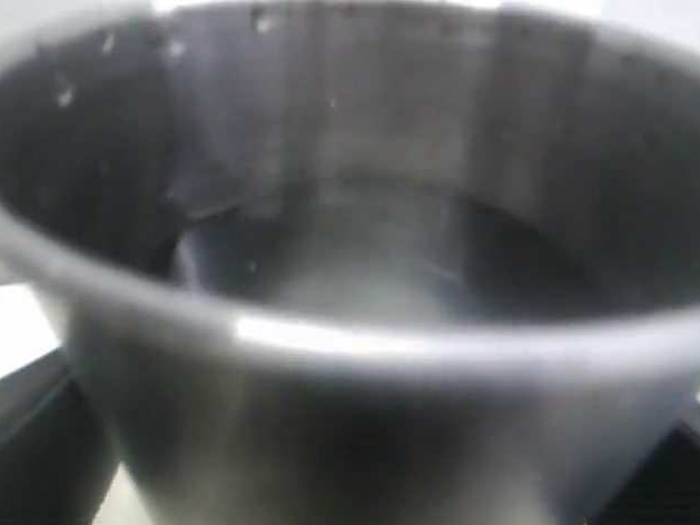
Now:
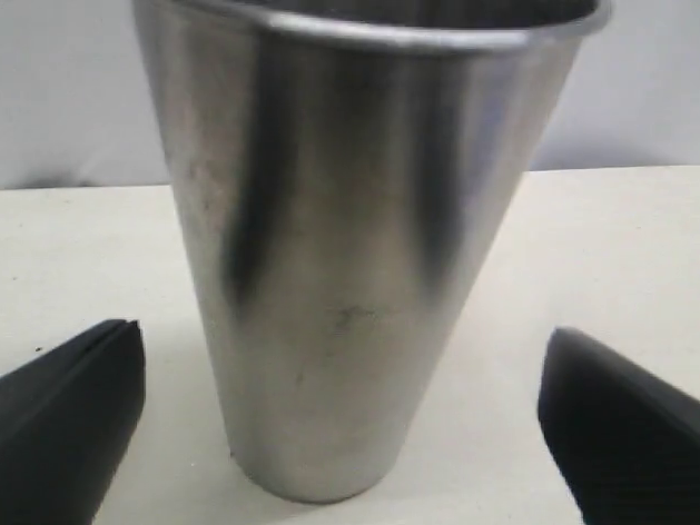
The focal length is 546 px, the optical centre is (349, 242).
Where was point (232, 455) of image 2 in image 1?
out of view
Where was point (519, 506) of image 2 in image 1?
out of view
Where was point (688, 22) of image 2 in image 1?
out of view
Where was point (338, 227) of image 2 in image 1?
out of view
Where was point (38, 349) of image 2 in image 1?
out of view
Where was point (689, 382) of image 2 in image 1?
out of view
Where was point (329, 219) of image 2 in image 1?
out of view
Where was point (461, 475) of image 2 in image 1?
out of view
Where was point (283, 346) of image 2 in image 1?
out of view
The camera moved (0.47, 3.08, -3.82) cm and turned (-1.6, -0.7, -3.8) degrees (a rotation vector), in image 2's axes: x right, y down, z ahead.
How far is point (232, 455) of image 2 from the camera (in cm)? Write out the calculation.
Same point in image 1: out of view, so can't triangulate
Depth ≈ 17.4 cm
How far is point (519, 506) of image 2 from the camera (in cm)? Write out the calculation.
Same point in image 1: out of view, so can't triangulate
Depth ≈ 17.1 cm
